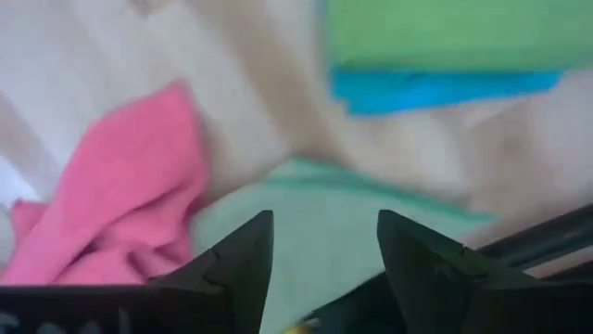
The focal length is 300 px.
Could you work out how far sideways the hand needs to shift to line up with the pale sage towel near (306, 232) (mm)? A rough figure will do. Answer in JSON. Use signs: + is right.
Answer:
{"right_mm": -4}
In which direction and by how much should the end effector translate sideways to align with the pink towel near (121, 195) (mm)? A rough figure will do. Answer in JSON. Positive means right.
Answer:
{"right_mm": -138}
If the gripper moves 200 millimeters in the direction it points, is it still short of the pink towel near (121, 195), or not? Answer in JSON.
Answer:
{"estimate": false}
What up/down adjustment of the end effector, in its own frame, centers it on the pale sage towel near (306, 232) (mm)? A rough figure will do. Answer in JSON. Use signs: + is down.
Answer:
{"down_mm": 73}
depth from camera for the pale sage towel near (306, 232)
[mm] A rough figure will do. Answer in JSON.
Answer:
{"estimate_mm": 234}
